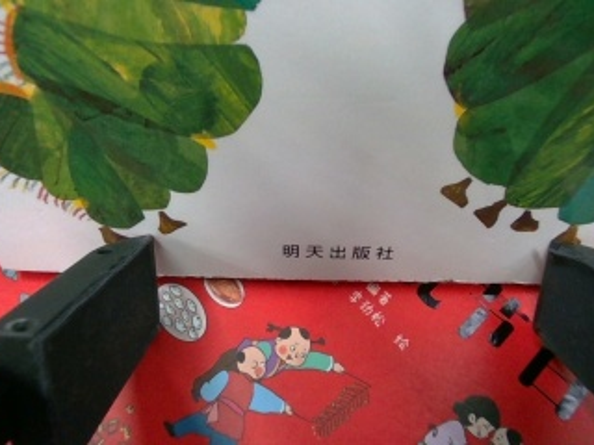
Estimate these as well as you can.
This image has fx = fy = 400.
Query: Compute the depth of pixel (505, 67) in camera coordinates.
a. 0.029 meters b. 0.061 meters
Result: b
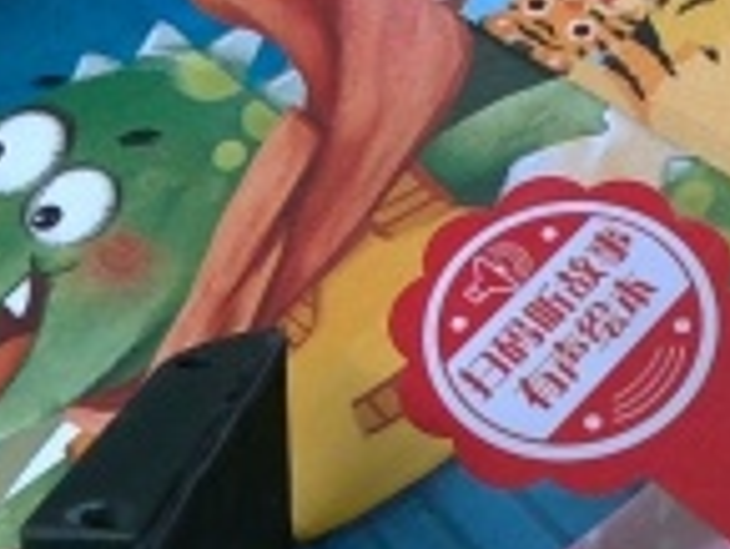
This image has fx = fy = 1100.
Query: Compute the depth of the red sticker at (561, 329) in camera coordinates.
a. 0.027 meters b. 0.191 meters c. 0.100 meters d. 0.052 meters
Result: c
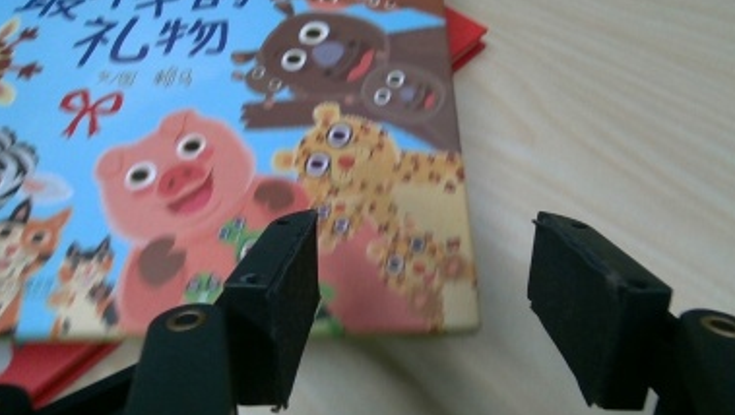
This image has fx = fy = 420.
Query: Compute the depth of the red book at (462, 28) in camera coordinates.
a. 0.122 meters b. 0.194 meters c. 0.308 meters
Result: b
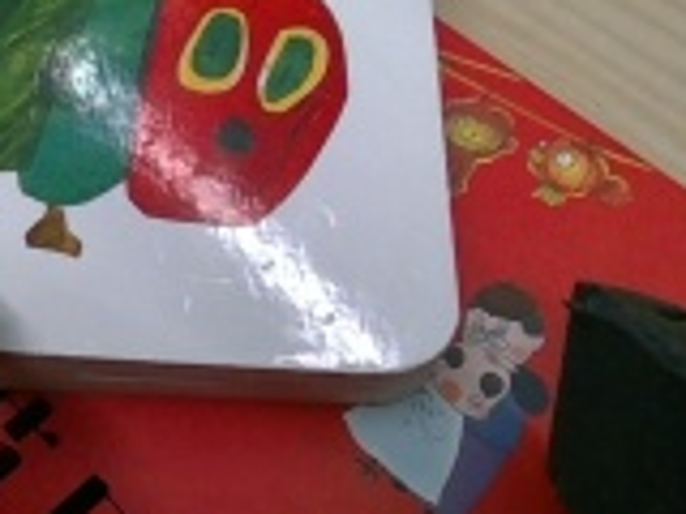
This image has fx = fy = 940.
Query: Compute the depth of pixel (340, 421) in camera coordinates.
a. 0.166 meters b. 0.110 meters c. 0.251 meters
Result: b
